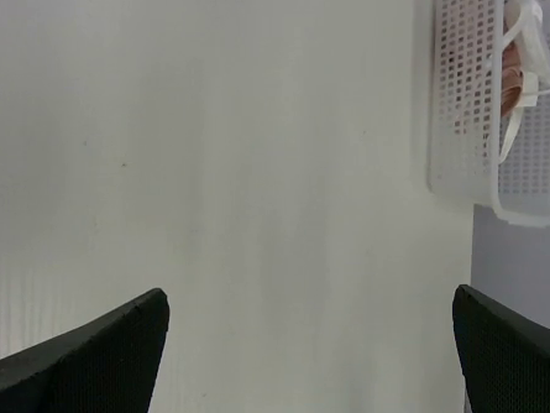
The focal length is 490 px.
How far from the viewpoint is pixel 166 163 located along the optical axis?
370 millimetres

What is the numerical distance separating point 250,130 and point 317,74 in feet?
0.354

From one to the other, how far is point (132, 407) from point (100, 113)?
25.8cm

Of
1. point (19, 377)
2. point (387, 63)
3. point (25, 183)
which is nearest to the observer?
point (19, 377)

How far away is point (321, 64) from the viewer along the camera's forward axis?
490 millimetres

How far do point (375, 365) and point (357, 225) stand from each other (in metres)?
0.168

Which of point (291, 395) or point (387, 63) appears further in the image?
point (387, 63)

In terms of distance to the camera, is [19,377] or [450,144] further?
[450,144]

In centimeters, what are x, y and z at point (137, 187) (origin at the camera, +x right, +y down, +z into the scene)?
(-9.7, -1.3, 35.4)

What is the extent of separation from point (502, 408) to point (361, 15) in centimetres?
50.2

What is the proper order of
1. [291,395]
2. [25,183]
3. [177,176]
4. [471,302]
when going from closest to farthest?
1. [471,302]
2. [25,183]
3. [177,176]
4. [291,395]

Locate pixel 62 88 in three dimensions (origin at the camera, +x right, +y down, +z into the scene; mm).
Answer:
(-134, -74, 321)

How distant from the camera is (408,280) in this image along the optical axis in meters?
0.599

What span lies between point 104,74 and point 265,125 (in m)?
0.145

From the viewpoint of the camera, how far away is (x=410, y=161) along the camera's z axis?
1.976ft

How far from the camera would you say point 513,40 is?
0.610m

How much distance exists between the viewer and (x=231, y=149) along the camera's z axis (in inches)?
16.19

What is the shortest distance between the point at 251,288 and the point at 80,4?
247mm

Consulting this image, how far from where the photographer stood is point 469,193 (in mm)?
579

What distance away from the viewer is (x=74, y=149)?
0.325 m

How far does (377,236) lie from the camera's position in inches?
21.74

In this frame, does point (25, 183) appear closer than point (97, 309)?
Yes

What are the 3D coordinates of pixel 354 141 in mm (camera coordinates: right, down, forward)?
(86, -70, 524)
